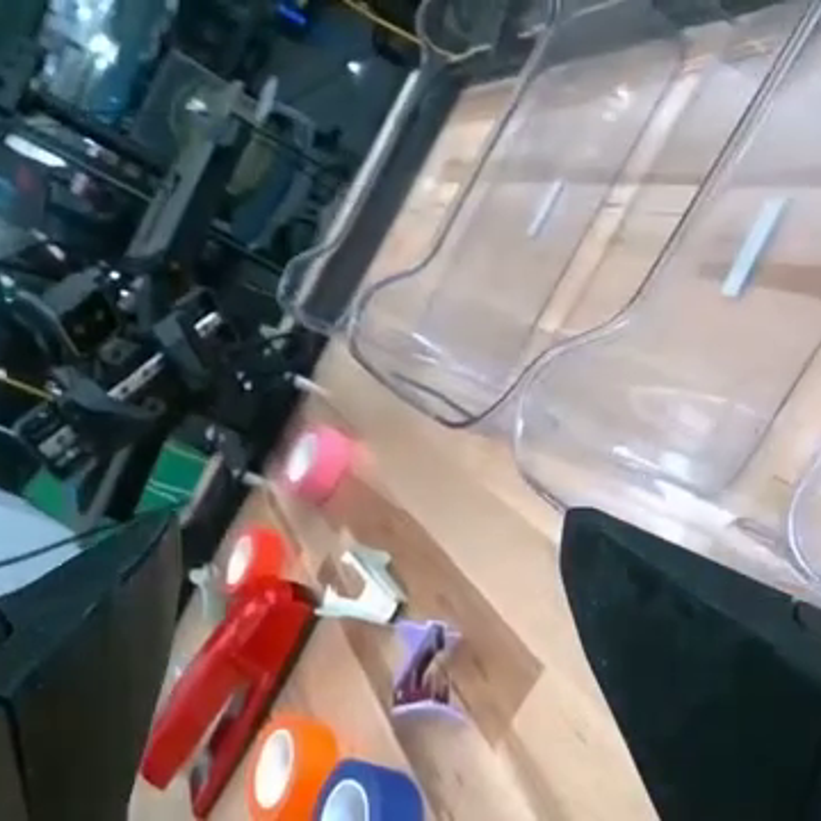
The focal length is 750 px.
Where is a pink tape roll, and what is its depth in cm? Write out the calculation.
Position in the image: (315, 466)
Edges: (295, 494), (337, 432)
Size in the image = √((337 − 295)² + (494 − 432)²) = 75 px
Physical size ≈ 5.9 cm
Depth = focal length × physical size / size in the image = 750 × 5.9 / 75 = 59.0 cm
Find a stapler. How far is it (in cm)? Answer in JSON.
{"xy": [224, 692], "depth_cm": 50.9}
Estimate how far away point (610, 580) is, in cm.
9.3
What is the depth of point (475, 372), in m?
0.47
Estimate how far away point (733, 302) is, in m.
0.31
